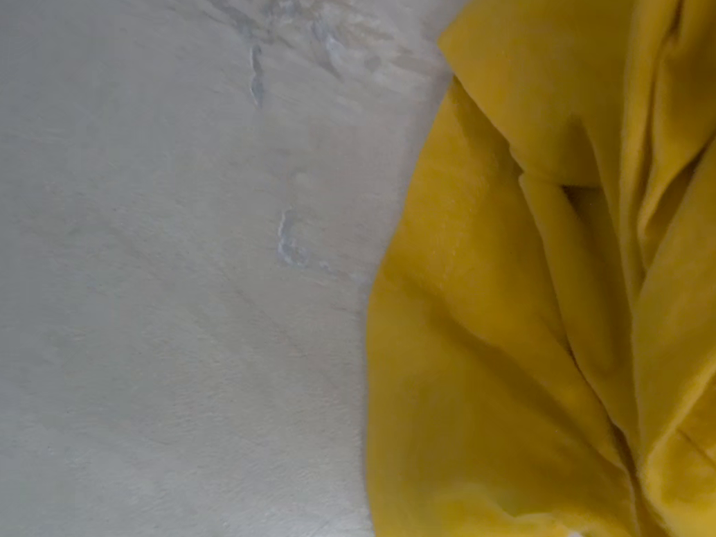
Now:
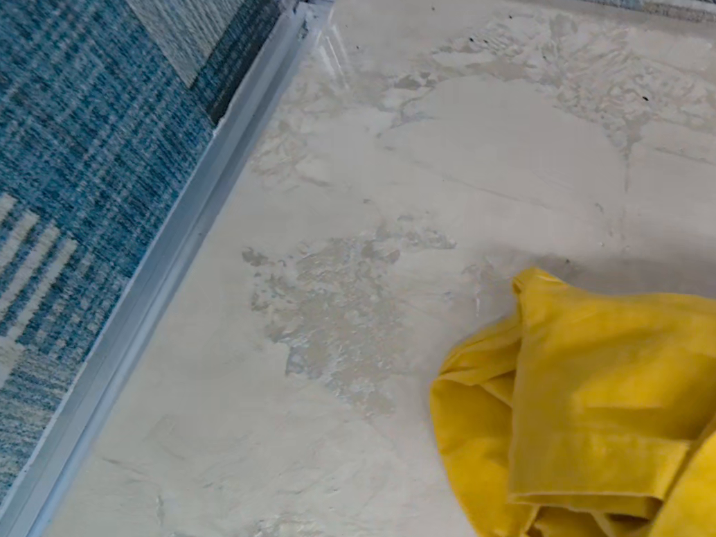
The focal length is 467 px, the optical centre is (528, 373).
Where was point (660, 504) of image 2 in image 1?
moved
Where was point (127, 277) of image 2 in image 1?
out of view
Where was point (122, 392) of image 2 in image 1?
out of view
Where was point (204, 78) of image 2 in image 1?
out of view
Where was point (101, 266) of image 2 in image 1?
out of view
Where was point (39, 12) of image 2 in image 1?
out of view
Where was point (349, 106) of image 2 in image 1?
out of view
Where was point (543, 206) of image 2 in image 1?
out of view
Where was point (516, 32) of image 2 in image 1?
out of view
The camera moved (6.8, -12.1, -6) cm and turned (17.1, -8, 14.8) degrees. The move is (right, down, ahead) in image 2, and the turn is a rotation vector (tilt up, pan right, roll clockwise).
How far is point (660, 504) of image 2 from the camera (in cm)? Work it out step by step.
In image 1: it moved, so can't triangulate
Depth: about 15.4 cm
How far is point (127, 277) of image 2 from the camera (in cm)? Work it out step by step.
In image 1: out of view, so can't triangulate
Depth: about 34.7 cm
